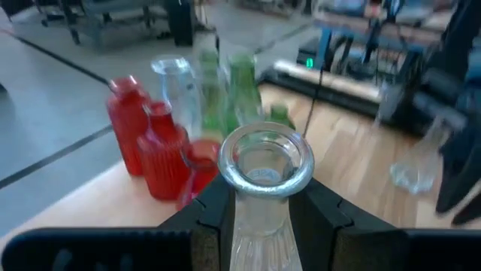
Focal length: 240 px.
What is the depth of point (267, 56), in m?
3.174
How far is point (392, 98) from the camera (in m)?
0.577
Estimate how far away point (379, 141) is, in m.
0.520
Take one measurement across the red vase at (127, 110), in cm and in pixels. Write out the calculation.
Real span ≈ 10.7 cm
Endpoints: (123, 159), (130, 76)
Span in pixels = sqrt((130 - 123)^2 + (159 - 76)^2) = 83 px
